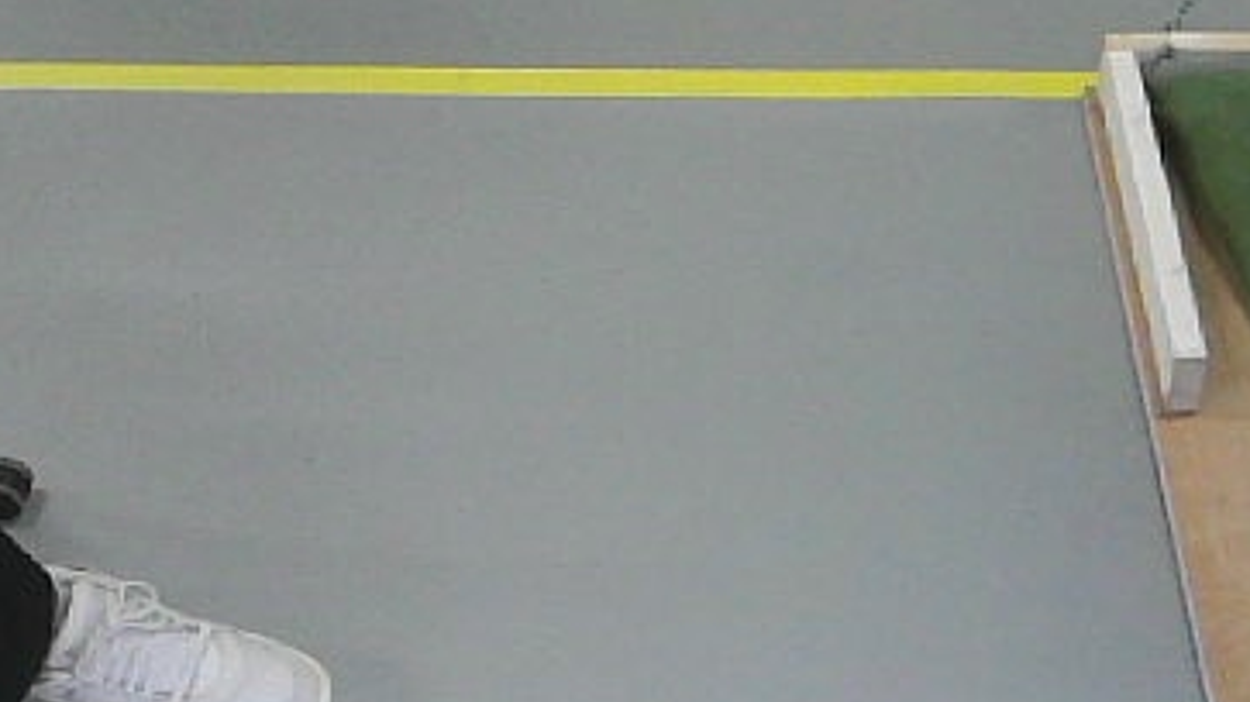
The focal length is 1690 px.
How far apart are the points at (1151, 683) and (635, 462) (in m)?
0.557
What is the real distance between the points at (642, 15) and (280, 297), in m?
0.637
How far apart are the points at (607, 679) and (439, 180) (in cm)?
77.1
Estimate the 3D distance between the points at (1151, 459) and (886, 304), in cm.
35.5
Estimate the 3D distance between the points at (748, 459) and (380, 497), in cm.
36.8
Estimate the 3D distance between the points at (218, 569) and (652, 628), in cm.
42.9
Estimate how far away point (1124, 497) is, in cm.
166.6
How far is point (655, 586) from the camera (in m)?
1.611
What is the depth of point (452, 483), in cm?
169.2
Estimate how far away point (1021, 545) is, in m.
1.632
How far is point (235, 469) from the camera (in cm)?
170.8
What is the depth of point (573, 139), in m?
2.044
